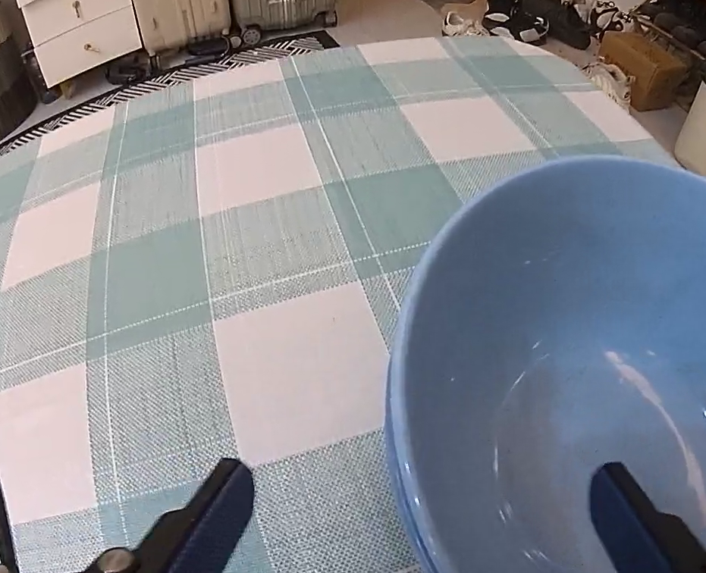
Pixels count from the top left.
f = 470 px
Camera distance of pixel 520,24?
The distance between the camera and pixel 520,24 comes out to 1678 millimeters.
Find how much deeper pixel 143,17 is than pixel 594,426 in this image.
The additional distance from the camera to pixel 143,17, beyond pixel 594,426, is 1233 millimeters.
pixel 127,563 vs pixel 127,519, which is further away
Depth comparison of pixel 127,563 and pixel 127,519: the farther is pixel 127,519.
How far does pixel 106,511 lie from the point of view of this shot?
Looking through the camera, pixel 106,511 is about 207 millimeters away.
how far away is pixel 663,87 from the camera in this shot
The range from the camera to pixel 663,87 is 1367 millimeters.
